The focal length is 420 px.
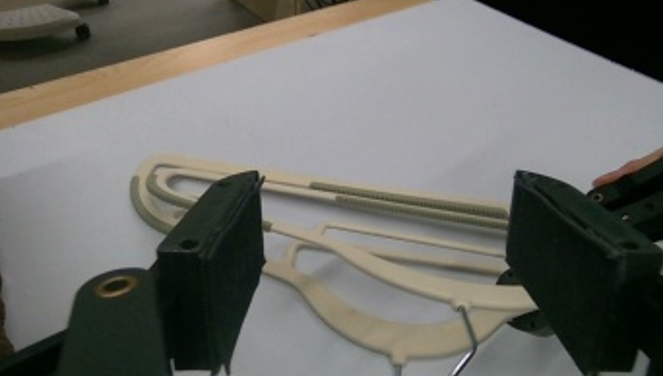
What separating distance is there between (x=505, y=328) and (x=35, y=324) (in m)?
0.269

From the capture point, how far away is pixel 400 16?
55.9 centimetres

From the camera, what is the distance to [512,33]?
1.784 feet

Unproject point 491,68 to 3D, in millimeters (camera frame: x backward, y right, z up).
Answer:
(-473, 184, 137)

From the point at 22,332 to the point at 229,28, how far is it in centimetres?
175.1

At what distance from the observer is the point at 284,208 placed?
30.9cm

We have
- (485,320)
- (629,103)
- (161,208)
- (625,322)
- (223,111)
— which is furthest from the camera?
(629,103)

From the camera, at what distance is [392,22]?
544 mm

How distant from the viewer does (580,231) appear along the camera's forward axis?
0.075 m

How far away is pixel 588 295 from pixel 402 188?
254 mm

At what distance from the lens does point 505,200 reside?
0.326m

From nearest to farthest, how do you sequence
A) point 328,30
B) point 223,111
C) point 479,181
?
point 479,181
point 223,111
point 328,30

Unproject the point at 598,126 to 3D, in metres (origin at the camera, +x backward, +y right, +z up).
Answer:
(-0.402, 0.261, 0.060)

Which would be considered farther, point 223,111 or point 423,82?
point 423,82

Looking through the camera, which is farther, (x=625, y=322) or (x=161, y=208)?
(x=161, y=208)

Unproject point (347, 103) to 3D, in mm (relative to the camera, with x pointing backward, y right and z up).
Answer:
(-407, 16, 82)

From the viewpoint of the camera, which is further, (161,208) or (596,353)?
(161,208)

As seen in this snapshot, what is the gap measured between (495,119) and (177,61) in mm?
354

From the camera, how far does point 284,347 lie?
0.237 meters

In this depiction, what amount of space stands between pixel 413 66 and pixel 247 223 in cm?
41.8

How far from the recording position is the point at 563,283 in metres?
0.080

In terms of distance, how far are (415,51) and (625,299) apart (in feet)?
1.518

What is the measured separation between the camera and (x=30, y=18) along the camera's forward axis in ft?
4.975
